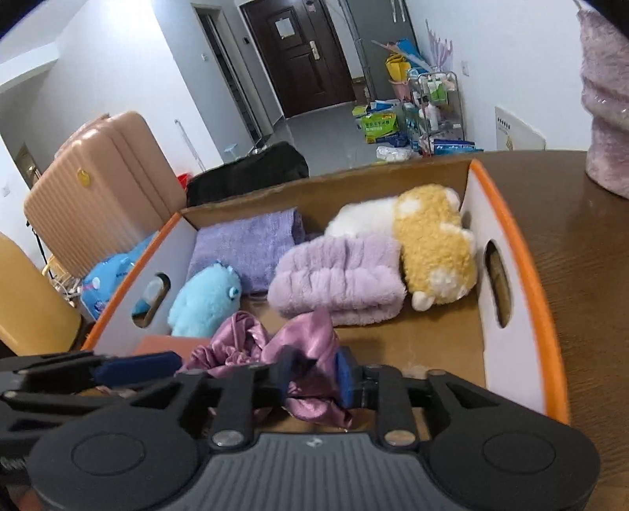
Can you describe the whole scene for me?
An open cardboard box with soft items inside sits on a brown wooden surface, with a black gripper in the foreground. Behind it is a white-walled room with a ribbed suitcase, a dark door and a small rack full of household items.
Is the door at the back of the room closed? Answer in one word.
Yes
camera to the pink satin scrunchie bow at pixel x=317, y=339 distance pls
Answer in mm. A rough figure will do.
Depth: 139 mm.
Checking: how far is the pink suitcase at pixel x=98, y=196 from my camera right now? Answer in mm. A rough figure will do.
316 mm from the camera.
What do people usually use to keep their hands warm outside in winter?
Gloves or mittens
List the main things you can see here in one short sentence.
There is a box holding towels, plush toys and a satin fabric item, with a suitcase, a black bag, a door and a storage rack behind it.
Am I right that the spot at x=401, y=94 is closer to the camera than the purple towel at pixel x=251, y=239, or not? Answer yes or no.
no
